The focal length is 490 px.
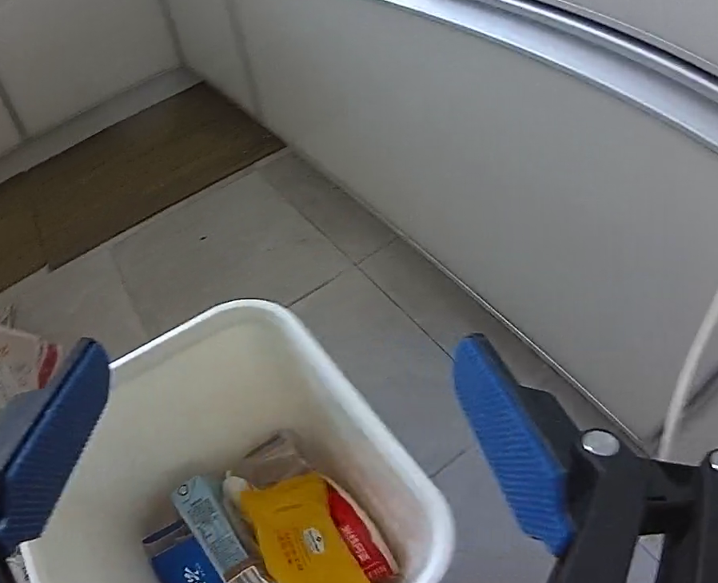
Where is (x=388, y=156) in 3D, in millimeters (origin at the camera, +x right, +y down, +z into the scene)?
(33, -145, 518)

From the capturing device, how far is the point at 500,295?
1.608 feet

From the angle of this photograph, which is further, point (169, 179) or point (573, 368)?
point (169, 179)

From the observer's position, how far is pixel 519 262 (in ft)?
1.425

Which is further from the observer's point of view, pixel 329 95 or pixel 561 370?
pixel 329 95

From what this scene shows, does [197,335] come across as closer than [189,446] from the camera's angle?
Yes

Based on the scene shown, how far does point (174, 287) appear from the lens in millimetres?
687

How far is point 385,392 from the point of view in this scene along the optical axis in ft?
1.862

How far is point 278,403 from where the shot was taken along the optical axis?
39.9 cm

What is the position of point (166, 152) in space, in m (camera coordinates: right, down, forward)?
(-0.380, -0.271, 0.898)

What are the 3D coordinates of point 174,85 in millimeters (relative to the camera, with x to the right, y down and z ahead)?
(-423, -474, 1015)

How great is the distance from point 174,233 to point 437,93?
523 mm

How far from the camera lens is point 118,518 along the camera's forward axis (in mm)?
356

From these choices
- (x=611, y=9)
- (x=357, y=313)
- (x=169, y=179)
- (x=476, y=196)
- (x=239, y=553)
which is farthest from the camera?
(x=169, y=179)

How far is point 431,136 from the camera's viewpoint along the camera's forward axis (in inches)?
17.18

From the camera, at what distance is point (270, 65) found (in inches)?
24.81

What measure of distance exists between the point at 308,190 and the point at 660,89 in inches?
24.72

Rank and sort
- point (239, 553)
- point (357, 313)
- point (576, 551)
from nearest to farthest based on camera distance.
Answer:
point (576, 551) → point (239, 553) → point (357, 313)

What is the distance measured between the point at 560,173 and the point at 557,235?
5.6 cm

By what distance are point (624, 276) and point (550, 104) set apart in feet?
0.449

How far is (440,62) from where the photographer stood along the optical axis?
14.37 inches

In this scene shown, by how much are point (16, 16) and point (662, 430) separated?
1.175 m
